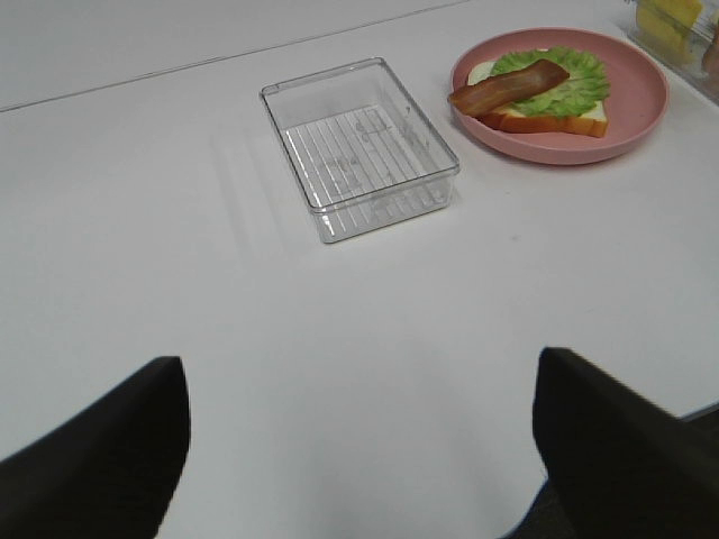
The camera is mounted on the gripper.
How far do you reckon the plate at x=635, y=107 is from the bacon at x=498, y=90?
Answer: 14.1 cm
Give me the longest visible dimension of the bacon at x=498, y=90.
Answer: 11.6 cm
